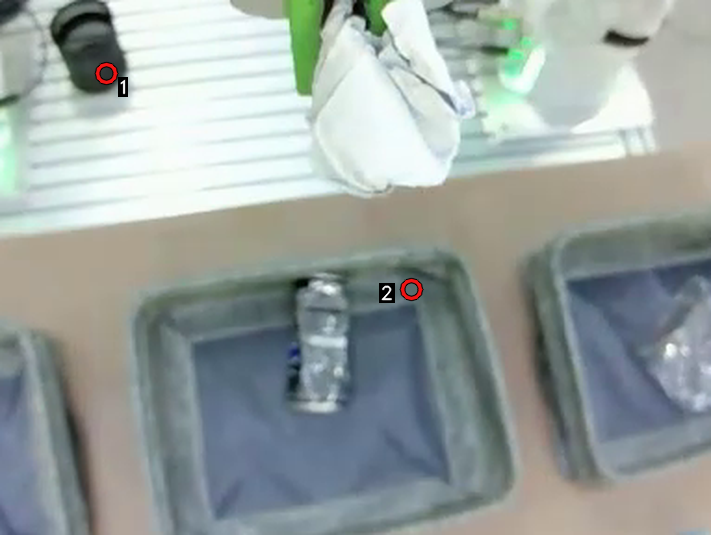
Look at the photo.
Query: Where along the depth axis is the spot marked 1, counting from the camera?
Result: About 0.792m.
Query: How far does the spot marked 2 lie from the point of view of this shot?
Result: It's roughly 0.622m from the lens.
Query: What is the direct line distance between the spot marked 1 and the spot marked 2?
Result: Roughly 0.478m in a straight line.
